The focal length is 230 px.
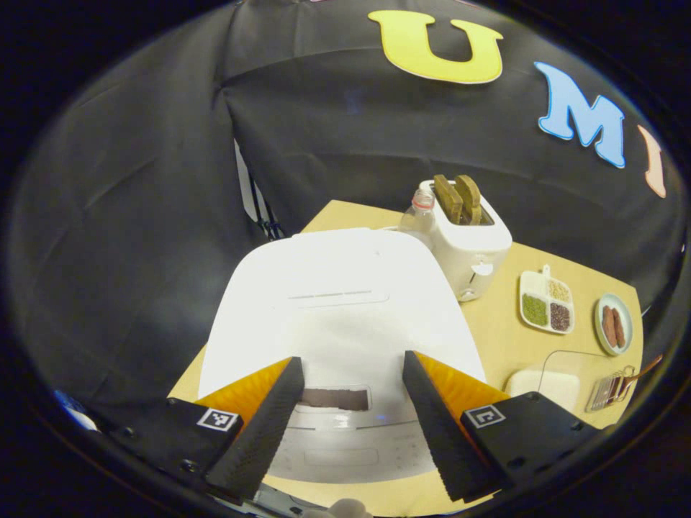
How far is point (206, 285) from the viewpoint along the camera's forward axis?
764 millimetres

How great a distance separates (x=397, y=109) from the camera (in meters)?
0.451

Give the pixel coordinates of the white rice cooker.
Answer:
[335,302]

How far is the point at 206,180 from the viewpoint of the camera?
0.607m

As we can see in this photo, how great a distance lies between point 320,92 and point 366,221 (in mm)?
451

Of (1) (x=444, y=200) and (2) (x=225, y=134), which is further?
(2) (x=225, y=134)

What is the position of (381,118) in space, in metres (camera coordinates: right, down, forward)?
(0.092, -0.411, 0.483)

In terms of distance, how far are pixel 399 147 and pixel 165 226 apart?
2.409 feet

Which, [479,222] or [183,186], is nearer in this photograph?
[479,222]

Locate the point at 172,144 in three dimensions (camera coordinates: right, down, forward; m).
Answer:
(-0.504, -0.379, 0.443)

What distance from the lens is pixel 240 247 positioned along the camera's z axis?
851mm

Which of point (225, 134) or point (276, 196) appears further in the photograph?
point (276, 196)

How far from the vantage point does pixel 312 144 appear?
1.951 feet

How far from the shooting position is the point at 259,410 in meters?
0.081

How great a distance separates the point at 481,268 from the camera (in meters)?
0.332

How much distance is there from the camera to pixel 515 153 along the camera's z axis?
16.19 inches

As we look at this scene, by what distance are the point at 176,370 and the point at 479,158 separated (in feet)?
4.626

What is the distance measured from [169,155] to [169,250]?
341 millimetres
